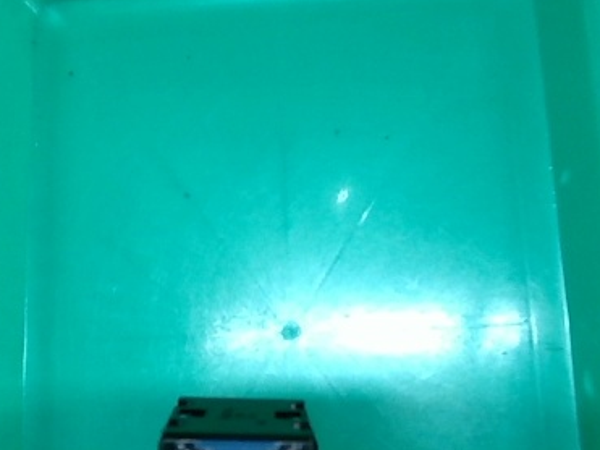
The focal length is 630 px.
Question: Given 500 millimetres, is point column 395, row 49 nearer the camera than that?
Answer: yes

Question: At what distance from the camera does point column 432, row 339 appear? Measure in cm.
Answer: The camera is 23.7 centimetres from point column 432, row 339.

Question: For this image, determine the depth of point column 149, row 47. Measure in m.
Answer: Somewhere near 0.272 metres.

